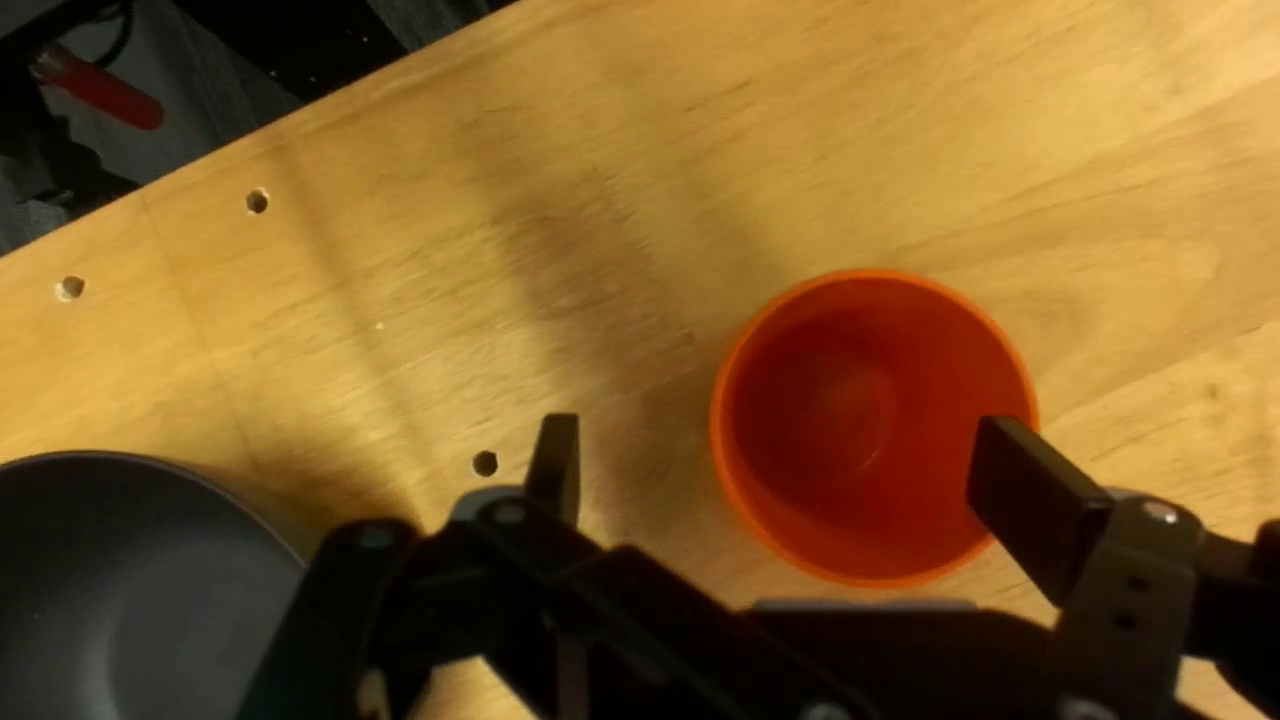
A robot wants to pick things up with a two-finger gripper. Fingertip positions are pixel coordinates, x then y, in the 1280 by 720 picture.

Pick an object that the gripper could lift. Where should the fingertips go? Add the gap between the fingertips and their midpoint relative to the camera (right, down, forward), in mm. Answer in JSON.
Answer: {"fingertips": [[721, 340], [985, 509]], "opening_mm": 90, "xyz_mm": [61, 18, 215]}

